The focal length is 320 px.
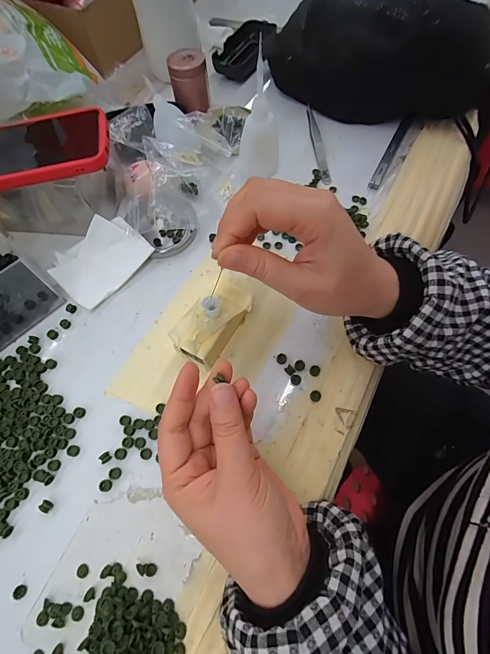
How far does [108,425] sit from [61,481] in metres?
0.053

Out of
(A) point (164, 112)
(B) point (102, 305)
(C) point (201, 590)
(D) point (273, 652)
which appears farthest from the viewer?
(A) point (164, 112)

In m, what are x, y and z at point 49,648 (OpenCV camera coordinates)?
(-0.129, 0.212, 0.208)

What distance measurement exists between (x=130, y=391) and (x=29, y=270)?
0.174 meters

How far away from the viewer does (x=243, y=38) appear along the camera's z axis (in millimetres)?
470

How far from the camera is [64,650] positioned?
20.7 centimetres

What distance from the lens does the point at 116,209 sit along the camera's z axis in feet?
1.194

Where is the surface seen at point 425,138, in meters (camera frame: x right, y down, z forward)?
(0.207, -0.216, 0.374)

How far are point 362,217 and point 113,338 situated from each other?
27.9 centimetres

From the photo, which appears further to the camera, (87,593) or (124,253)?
(124,253)

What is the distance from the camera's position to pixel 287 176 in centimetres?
37.1

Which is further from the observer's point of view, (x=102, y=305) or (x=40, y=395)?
(x=102, y=305)

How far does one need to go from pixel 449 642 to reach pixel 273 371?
7.68 inches

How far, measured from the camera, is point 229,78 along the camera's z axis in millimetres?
451

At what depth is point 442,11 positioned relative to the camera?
30.5 cm

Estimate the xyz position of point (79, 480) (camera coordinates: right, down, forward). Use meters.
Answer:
(-0.130, 0.121, 0.248)

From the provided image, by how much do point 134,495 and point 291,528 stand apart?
0.126 m

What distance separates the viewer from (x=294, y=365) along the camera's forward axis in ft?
0.910

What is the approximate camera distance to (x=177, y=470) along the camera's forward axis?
197 mm

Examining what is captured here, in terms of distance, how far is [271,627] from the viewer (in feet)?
0.537

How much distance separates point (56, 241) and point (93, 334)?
0.423ft

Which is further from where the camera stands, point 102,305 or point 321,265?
point 102,305

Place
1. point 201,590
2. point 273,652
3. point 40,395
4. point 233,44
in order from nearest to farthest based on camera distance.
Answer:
point 273,652, point 201,590, point 40,395, point 233,44
